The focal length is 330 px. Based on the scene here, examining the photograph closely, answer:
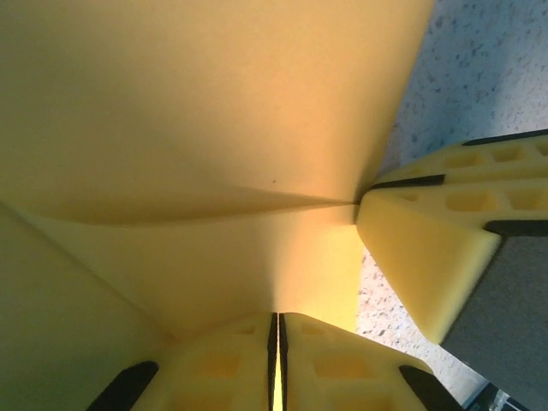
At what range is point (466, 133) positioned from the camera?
0.138 meters

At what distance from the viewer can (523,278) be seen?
2.65 inches

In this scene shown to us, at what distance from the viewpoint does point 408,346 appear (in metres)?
0.183

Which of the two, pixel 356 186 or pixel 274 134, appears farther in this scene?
pixel 356 186

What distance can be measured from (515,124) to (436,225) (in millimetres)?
137

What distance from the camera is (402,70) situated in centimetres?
9.6

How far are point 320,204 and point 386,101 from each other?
3.6 cm

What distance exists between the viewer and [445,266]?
7.5cm

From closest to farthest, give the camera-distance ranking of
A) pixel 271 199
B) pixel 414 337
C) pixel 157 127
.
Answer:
pixel 157 127, pixel 271 199, pixel 414 337

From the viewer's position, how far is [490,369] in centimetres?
8.1

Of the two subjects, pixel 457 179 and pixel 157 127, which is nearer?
pixel 157 127

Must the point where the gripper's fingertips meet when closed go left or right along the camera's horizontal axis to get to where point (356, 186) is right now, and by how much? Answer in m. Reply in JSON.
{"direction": "right", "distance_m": 0.024}

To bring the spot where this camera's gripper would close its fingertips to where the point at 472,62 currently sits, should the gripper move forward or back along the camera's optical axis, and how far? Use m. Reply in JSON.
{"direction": "forward", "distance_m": 0.027}

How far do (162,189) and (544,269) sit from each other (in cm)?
7.5

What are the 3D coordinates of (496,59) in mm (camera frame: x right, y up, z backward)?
(89, 58, -132)

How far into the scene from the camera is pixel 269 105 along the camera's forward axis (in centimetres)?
7.1

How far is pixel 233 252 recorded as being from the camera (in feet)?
0.249

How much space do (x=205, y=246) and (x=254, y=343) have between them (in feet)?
0.076

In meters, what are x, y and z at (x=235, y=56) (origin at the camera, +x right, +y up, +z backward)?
(-0.007, 0.028, -0.062)

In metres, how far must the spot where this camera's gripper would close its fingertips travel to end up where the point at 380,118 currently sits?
0.067

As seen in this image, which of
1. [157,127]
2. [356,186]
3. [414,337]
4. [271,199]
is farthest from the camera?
[414,337]

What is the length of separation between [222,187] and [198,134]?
0.012 metres

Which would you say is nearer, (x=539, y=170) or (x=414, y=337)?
(x=539, y=170)

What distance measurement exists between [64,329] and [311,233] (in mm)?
61

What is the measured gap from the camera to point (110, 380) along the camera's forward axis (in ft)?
0.217

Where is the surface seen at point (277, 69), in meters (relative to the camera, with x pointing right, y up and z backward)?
(0.001, 0.028, -0.069)

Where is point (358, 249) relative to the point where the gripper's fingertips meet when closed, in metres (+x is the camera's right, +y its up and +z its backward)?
(0.028, 0.019, -0.021)
